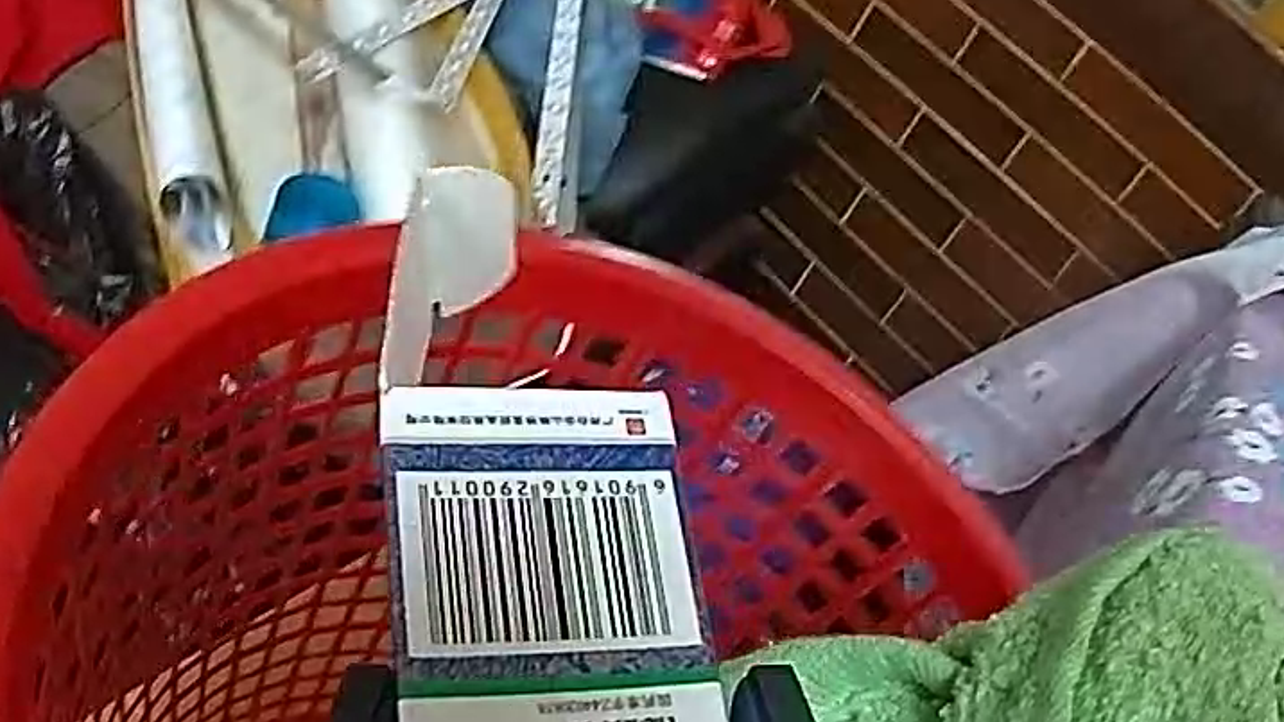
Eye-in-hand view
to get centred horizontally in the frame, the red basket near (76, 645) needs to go right.
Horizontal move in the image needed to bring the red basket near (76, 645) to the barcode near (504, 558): right.
